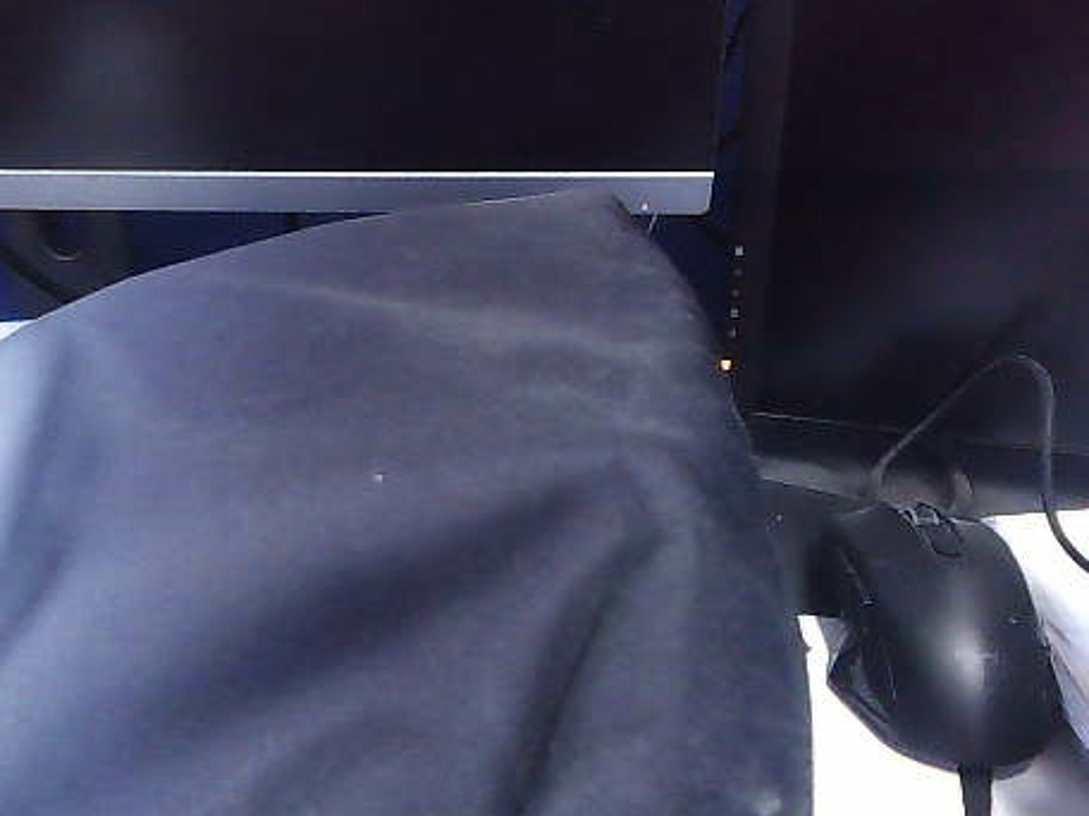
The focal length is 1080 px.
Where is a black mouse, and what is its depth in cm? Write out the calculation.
Position in the image: (944, 671)
Edges: (892, 744), (1057, 686)
Apparent size = √((1057 − 892)² + (744 − 686)²) = 175 px
Physical size ≈ 5.4 cm
Depth = focal length × physical size / apparent size = 1080 × 5.4 / 175 = 33.3 cm
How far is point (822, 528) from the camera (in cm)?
41.7
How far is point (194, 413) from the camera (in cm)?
20.5
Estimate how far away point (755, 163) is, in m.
0.45
